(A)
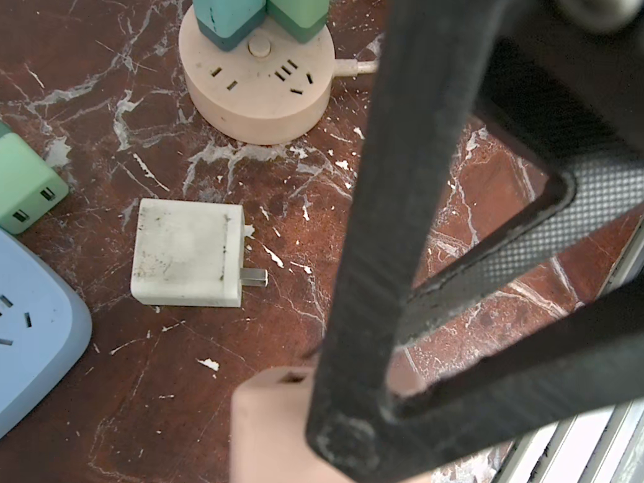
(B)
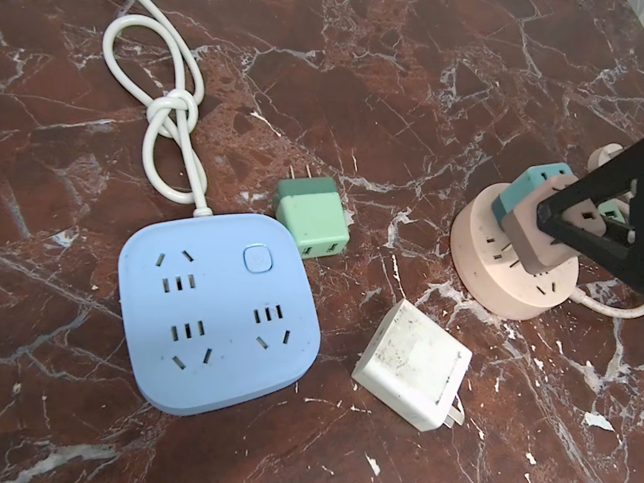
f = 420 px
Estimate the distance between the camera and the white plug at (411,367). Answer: 25.0 cm.
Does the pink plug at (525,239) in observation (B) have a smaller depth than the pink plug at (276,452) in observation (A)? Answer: No.
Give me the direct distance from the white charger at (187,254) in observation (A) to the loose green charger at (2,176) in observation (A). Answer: 10.8 cm.
